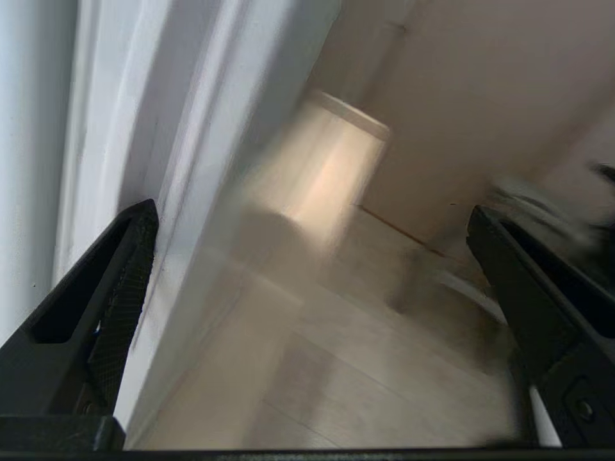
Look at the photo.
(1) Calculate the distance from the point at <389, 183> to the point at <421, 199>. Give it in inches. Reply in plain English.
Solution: The estimated distance from the point at <421, 199> to the point at <389, 183> is 6.9 in.
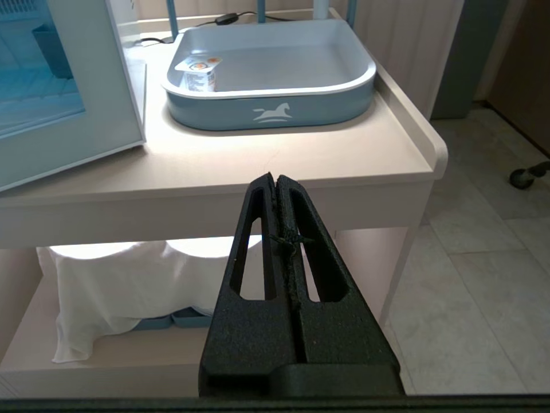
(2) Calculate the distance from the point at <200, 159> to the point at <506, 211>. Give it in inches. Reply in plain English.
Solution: The estimated distance from the point at <506, 211> to the point at <200, 159> is 63.9 in.
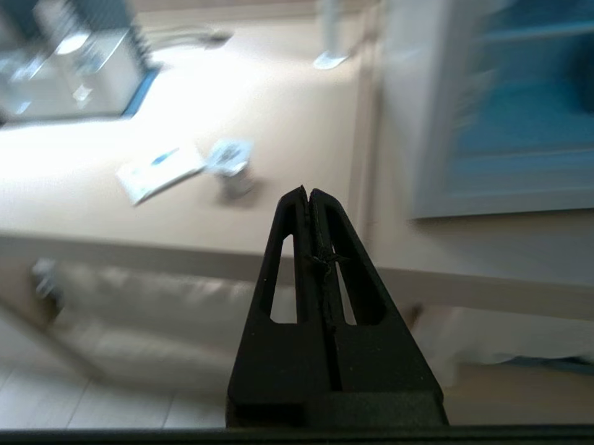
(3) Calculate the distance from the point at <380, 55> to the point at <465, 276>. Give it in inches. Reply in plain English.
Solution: The estimated distance from the point at <465, 276> to the point at <380, 55> is 18.6 in.
